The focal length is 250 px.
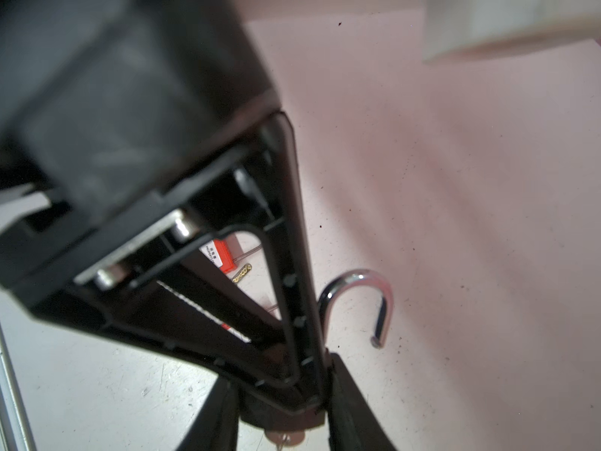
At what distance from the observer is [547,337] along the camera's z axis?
25.0 centimetres

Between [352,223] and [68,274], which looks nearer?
[68,274]

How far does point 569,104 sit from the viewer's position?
303 millimetres

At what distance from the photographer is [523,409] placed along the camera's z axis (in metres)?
0.24

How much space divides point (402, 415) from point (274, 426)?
0.635 ft

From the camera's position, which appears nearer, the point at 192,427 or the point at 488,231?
the point at 192,427

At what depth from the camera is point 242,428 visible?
8.56 inches

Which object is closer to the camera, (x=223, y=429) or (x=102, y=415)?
(x=223, y=429)

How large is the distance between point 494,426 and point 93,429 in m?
0.35

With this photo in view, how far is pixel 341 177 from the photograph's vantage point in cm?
27.0

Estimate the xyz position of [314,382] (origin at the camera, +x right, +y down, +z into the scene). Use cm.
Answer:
(0.4, 4.7, 8.2)

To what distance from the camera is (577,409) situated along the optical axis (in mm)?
239

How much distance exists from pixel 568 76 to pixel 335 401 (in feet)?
1.40

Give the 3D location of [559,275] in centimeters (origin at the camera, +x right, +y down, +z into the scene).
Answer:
(24.6, 4.5, 26.2)

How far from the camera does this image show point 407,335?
0.794 ft

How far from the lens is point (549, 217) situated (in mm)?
274

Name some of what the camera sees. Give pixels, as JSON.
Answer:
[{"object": "open padlock", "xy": [386, 304]}]
